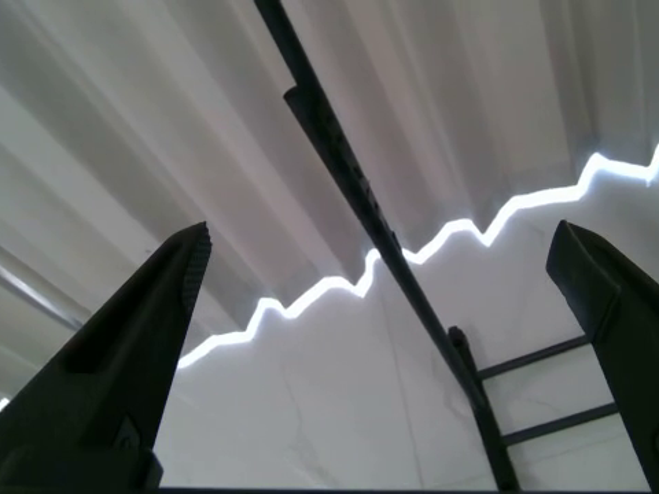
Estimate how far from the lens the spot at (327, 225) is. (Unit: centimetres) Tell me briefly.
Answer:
119.3cm or so.
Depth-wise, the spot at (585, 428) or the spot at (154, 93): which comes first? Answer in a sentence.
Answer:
That would be the spot at (585, 428).
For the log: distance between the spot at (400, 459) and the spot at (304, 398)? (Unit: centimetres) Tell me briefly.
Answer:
Around 29.0cm.
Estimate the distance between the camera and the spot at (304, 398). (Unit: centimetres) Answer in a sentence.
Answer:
I'd estimate 107.1cm.
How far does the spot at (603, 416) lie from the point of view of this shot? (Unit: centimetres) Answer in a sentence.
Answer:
It's about 75.5cm away.
